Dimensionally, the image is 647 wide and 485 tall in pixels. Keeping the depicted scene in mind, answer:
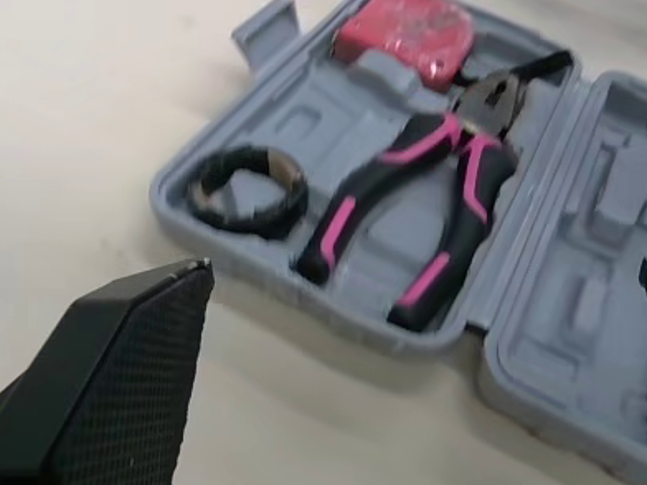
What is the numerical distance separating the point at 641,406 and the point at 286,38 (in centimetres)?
20.5

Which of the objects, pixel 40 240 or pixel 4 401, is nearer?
pixel 4 401

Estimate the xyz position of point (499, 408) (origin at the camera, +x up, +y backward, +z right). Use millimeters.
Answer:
(-51, -199, 54)

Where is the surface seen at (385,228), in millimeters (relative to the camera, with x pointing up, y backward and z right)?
(5, -245, 23)

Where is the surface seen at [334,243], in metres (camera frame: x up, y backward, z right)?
(0.000, -0.221, 0.004)

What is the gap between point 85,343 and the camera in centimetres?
7.0

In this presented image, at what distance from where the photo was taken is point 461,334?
8.06 inches

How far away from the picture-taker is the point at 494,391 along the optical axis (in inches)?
7.75

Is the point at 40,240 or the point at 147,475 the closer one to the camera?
the point at 147,475

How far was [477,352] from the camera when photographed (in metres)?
0.22

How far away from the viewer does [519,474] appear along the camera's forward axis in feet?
0.64

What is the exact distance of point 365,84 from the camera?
0.29 meters

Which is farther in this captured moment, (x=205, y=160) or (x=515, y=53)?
(x=515, y=53)

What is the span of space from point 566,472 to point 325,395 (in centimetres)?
7.8

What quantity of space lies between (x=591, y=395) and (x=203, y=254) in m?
0.14

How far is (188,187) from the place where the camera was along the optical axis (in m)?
0.24

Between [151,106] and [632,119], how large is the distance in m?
0.22

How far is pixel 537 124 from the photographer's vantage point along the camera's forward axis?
0.926 ft

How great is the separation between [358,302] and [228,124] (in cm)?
9.1

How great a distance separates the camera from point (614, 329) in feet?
0.73

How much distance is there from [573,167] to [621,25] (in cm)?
17.1

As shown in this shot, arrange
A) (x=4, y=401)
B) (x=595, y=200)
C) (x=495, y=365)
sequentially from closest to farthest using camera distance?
(x=4, y=401), (x=495, y=365), (x=595, y=200)

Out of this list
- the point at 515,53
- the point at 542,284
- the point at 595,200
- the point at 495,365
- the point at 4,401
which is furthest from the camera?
the point at 515,53
